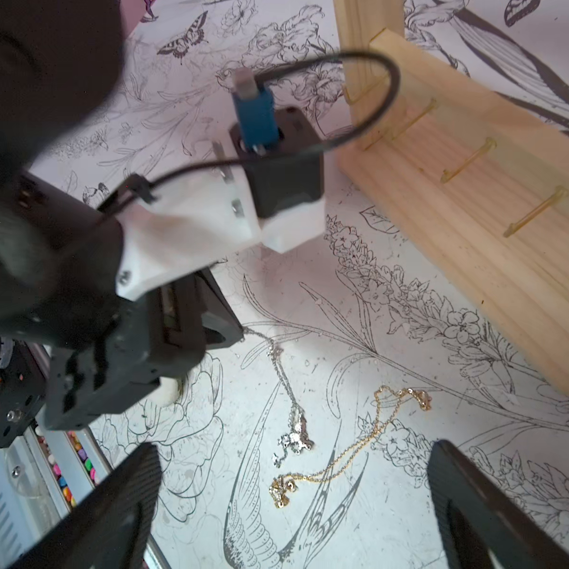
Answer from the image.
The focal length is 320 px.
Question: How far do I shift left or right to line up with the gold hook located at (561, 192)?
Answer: 12.1 centimetres to the right

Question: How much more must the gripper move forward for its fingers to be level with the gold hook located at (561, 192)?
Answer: 8.4 centimetres

